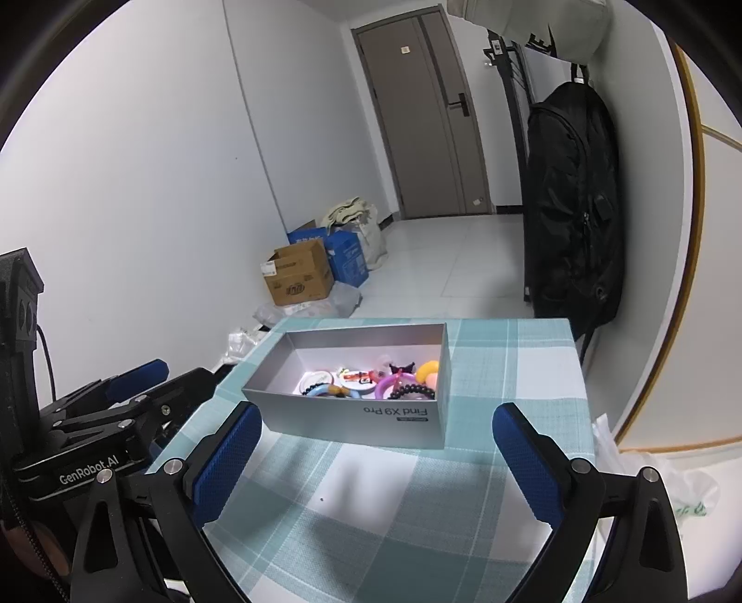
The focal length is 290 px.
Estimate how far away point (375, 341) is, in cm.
29.1
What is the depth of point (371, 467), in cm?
21.6
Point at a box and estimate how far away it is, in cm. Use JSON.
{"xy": [398, 424], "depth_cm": 20.6}
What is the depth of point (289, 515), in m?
0.19
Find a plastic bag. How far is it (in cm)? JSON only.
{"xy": [343, 298], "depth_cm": 125.3}
